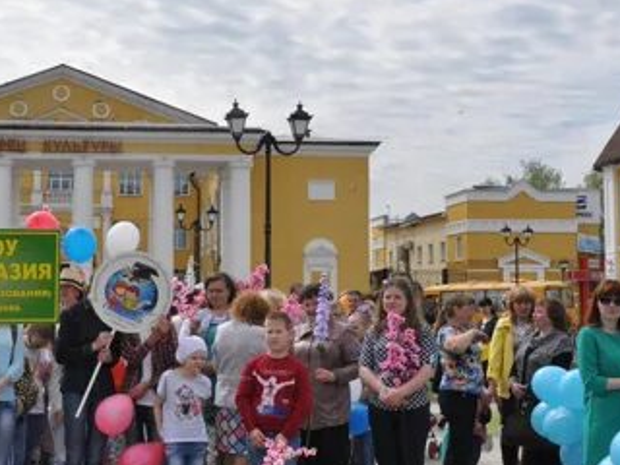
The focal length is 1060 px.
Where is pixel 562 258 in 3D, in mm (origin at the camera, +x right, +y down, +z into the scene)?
(15853, 1634, 68632)

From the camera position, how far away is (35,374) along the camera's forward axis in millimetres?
8582

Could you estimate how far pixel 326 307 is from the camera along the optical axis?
335 inches

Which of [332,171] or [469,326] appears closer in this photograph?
[469,326]

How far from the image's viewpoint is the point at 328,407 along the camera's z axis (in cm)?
853

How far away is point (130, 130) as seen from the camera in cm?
5143

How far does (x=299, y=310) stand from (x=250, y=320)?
1288 millimetres

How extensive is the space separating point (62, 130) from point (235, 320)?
4434 centimetres

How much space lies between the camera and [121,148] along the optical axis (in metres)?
51.5

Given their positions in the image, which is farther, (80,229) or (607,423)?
(80,229)

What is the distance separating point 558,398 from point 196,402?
110 inches

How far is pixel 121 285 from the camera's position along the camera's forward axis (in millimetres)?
7736

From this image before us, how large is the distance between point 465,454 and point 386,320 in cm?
203

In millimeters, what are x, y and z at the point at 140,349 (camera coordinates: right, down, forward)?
(-1297, 899, 8022)

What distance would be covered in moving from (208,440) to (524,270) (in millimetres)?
60320

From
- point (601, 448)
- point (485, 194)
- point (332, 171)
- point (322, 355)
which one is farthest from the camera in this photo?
point (485, 194)

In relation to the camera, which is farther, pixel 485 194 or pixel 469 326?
pixel 485 194

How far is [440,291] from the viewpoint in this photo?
40.6 meters

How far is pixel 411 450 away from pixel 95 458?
2.34 m

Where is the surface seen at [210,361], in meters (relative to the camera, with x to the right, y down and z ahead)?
(-0.79, 1.02, 8.31)

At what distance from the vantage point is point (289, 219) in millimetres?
55663

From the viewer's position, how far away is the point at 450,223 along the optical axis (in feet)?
231

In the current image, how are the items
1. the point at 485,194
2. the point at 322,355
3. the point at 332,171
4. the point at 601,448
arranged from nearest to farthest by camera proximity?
the point at 601,448
the point at 322,355
the point at 332,171
the point at 485,194
